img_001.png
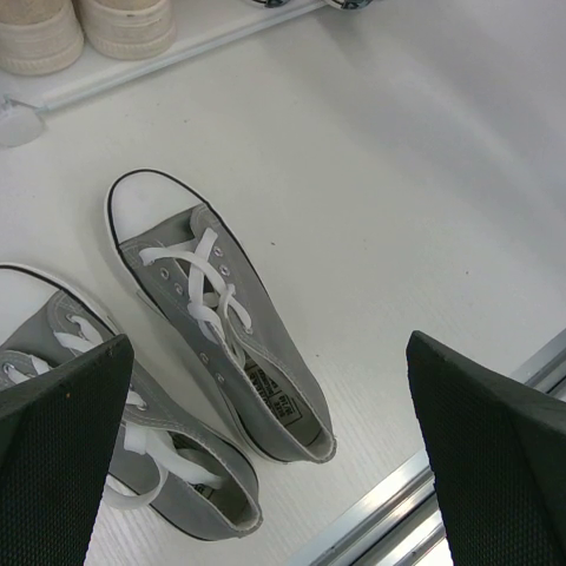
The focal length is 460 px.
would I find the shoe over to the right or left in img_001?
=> Left.
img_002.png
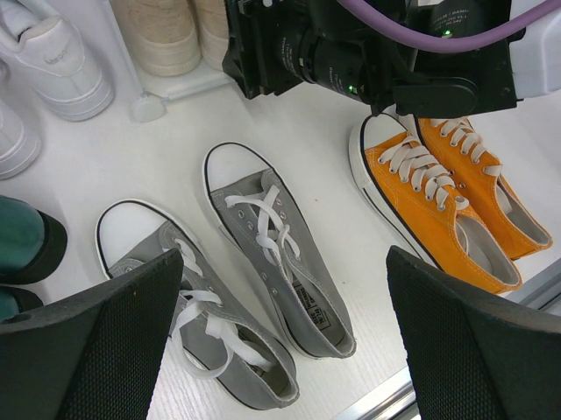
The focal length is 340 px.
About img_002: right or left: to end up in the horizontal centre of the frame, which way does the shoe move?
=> Left.
